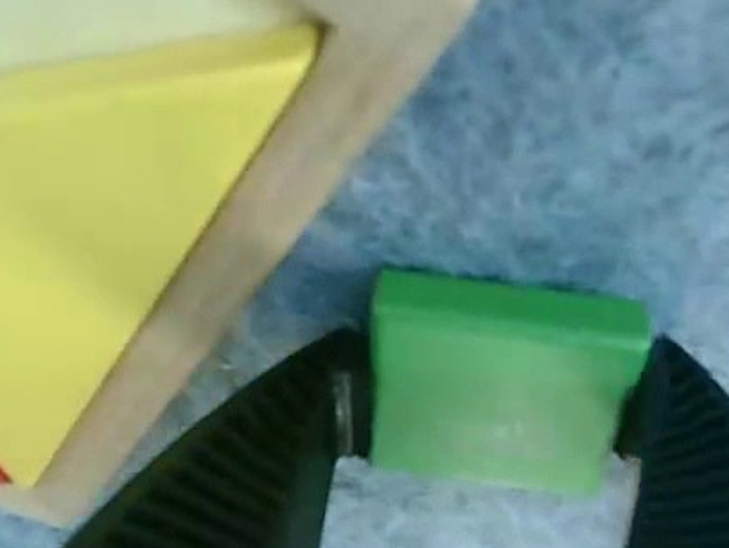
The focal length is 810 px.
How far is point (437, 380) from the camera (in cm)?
10.5
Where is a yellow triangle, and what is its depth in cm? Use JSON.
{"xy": [22, 209], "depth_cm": 9.2}
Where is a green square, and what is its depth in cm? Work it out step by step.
Position in the image: (505, 380)
Edges: (373, 369), (621, 399)
Size in the image = √((621 - 373)² + (399 - 369)²) = 250 px
True size ≈ 3.2 cm
Depth = focal length × true size / size in the image = 810 × 3.2 / 250 = 10.4 cm
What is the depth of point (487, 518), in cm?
14.4
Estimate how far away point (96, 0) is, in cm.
8.2
